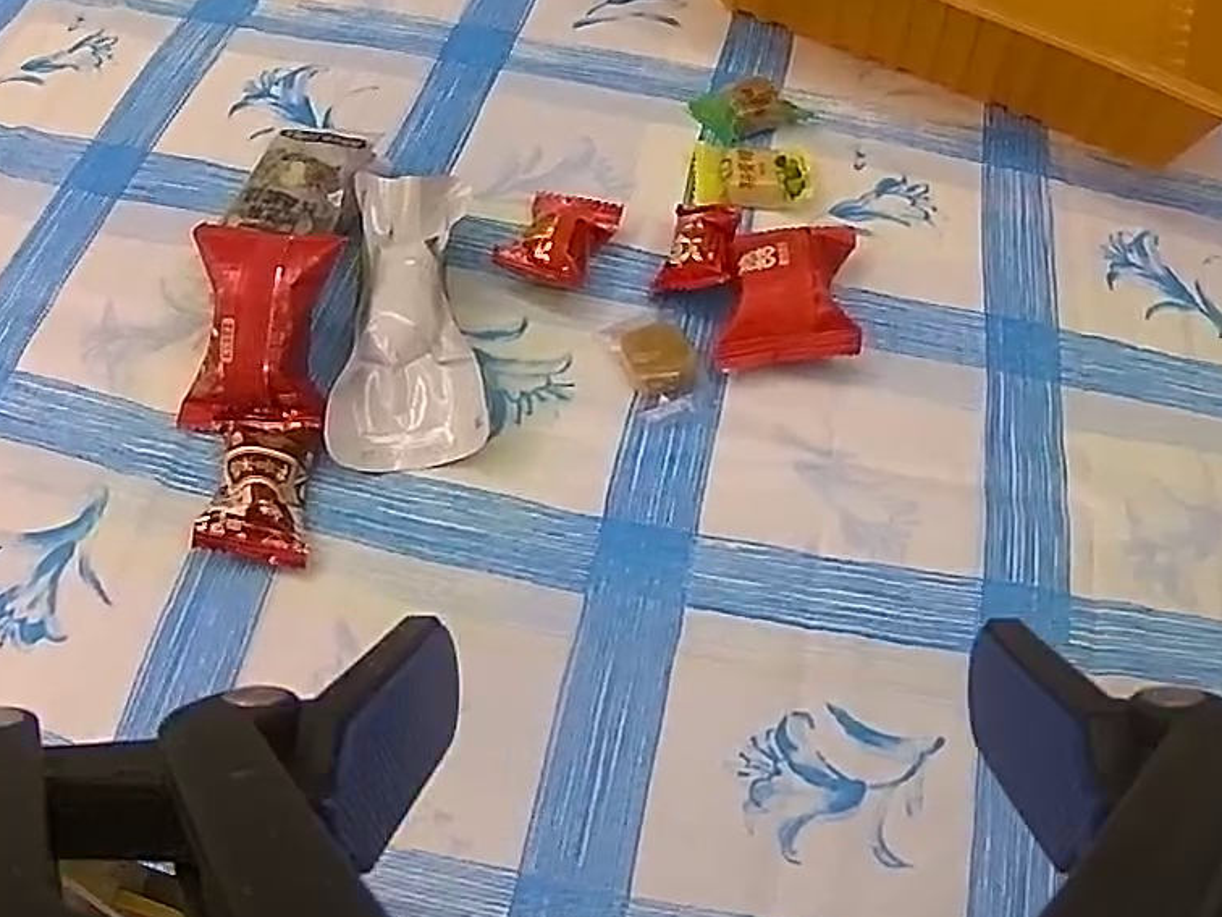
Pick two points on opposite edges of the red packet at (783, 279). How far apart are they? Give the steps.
Real span ≈ 4.8 cm
Edges: (781, 229), (788, 368)
Apparent span = √((788 − 781)² + (368 − 229)²) = 139 px
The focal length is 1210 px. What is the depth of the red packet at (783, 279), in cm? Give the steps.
Distance from the camera = focal length × real span / apparent span = 1210 × 4.8 / 139 = 41.8 cm
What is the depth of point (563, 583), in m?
0.344
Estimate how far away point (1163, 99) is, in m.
0.459
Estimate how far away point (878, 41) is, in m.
0.506
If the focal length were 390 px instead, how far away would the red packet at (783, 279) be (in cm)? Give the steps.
Distance from the camera = focal length × real span / apparent span = 390 × 4.8 / 139 = 13.5 cm
